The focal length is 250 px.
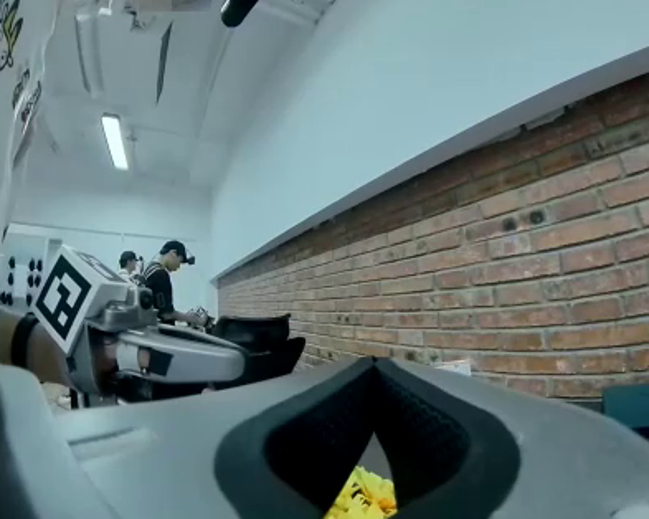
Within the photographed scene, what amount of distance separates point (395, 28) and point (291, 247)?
1.241m

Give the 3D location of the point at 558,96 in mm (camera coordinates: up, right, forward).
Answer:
(333, 463, 305)

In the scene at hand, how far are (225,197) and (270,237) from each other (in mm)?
1735

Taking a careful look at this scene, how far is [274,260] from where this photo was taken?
1.794 m

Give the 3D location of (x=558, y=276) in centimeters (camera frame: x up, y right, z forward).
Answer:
(-4.9, 50.2, 39.7)

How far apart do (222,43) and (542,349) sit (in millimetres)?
2679

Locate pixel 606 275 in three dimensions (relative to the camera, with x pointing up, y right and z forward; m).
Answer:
(-0.046, 0.557, 0.308)

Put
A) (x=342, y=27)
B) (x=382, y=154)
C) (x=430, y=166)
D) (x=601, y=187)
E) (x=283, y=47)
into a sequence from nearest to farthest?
(x=601, y=187)
(x=430, y=166)
(x=382, y=154)
(x=342, y=27)
(x=283, y=47)

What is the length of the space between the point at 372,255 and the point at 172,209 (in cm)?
377.2

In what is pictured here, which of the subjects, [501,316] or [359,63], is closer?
[501,316]

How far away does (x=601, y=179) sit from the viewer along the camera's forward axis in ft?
0.999

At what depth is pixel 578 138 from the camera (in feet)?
1.097

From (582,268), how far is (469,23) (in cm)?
67.7

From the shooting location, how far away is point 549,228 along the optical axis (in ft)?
1.361

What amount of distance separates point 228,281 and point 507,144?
3.254 m

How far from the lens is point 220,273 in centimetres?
304.5

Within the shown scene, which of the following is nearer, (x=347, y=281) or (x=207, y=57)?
(x=347, y=281)

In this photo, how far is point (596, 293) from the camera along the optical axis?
1.070 ft

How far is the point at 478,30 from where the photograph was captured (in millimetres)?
400

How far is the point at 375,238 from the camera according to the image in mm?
915

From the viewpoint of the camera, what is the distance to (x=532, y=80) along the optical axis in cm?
31.8

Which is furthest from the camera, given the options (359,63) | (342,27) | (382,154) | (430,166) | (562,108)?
(342,27)

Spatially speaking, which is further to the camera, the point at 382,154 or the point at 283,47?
the point at 283,47
